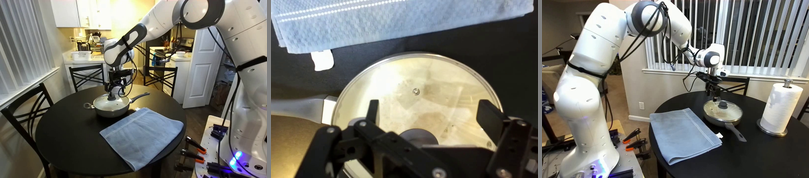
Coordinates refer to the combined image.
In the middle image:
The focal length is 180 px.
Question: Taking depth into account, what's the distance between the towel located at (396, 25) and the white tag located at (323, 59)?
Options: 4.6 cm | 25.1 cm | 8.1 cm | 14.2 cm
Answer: 14.2 cm

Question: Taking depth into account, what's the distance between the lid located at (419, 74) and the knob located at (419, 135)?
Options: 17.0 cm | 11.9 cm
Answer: 11.9 cm

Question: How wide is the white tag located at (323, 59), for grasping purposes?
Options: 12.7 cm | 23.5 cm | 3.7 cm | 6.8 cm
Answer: 3.7 cm

